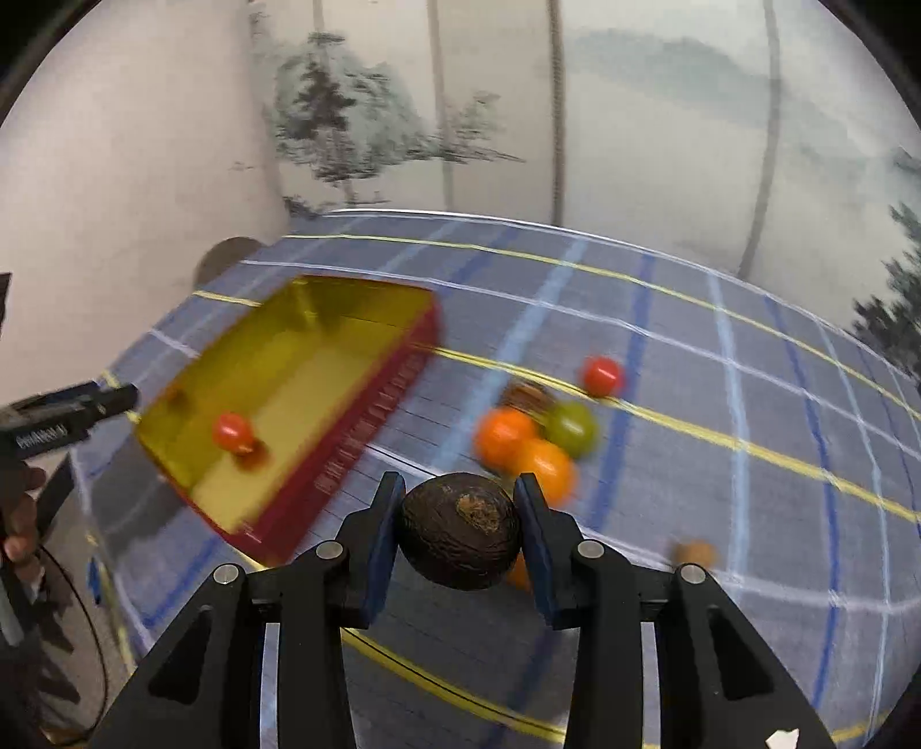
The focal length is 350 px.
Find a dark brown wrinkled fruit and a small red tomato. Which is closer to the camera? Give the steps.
Dark brown wrinkled fruit: at (459, 529), depth ≈ 9.4 cm
Small red tomato: at (602, 375), depth ≈ 23.6 cm
Compare the depths: 9.4 < 23.6
Answer: dark brown wrinkled fruit
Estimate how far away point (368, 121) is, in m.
1.01
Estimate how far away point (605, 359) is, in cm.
24.2
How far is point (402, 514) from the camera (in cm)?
10.1
